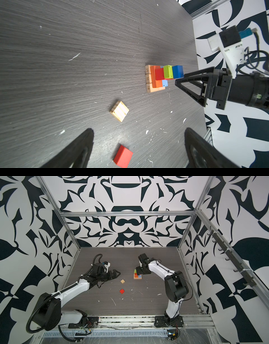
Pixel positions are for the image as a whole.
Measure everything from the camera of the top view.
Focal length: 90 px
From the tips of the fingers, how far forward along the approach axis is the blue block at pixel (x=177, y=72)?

About 0.150 metres, forward only.

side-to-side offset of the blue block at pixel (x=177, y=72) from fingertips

It comes to 0.099 metres to the right.

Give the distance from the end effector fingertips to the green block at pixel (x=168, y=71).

The gap is 0.171 metres.

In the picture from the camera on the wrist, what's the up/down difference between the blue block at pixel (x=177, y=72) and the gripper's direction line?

0.002 metres up in the wrist view.

